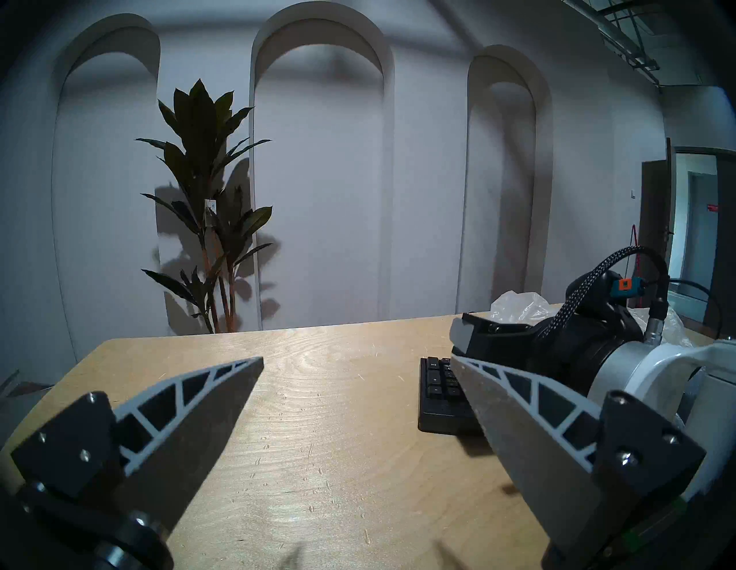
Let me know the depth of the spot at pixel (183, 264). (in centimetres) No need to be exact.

141

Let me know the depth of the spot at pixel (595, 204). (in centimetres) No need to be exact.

207

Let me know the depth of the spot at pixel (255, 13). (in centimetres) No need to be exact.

121

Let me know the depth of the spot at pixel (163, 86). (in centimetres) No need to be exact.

118

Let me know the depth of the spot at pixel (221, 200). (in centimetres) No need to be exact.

130

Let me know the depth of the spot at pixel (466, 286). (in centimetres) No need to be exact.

210

